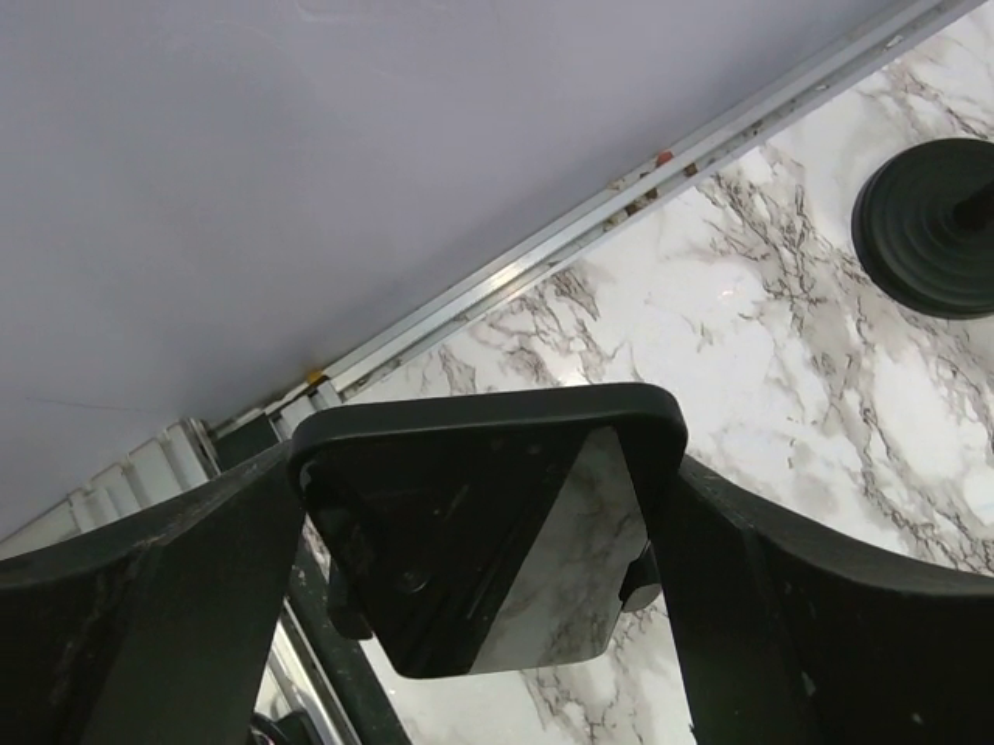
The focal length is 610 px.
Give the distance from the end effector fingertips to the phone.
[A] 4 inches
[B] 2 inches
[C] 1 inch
C
